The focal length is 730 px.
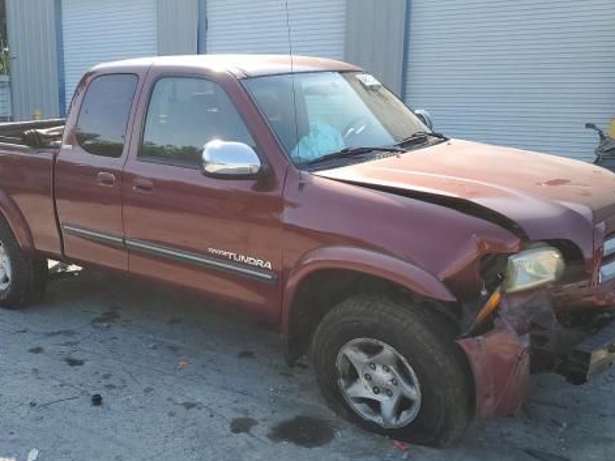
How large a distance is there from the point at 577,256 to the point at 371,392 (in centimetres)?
119

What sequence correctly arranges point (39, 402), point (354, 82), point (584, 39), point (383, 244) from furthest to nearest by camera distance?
point (584, 39)
point (354, 82)
point (39, 402)
point (383, 244)

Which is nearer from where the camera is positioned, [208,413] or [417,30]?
[208,413]

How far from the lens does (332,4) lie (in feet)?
46.5

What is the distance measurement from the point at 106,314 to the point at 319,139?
2554 millimetres

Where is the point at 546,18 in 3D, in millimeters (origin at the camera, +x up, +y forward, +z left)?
(3386, 11952, -3822)

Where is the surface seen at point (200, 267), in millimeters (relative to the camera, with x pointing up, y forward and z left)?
(-217, 4306, 636)

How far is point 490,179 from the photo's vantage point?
148 inches

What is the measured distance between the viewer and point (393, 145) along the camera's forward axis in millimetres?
4457

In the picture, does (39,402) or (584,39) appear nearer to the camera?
(39,402)

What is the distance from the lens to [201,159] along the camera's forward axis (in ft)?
14.0

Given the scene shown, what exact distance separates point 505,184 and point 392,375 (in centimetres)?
110

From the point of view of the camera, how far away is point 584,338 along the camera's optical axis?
3.47 meters

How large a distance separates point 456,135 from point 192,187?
990 cm

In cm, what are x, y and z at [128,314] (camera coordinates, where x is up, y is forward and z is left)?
(-66, 569, 141)

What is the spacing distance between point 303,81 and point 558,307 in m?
2.04

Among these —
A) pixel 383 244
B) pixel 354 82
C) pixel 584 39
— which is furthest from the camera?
pixel 584 39

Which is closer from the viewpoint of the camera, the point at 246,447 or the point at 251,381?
the point at 246,447

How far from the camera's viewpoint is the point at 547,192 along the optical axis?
3.65 meters

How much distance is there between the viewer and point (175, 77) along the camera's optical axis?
14.9 feet

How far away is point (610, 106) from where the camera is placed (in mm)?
11573

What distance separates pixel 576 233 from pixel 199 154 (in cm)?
213

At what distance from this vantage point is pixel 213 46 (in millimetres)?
15970
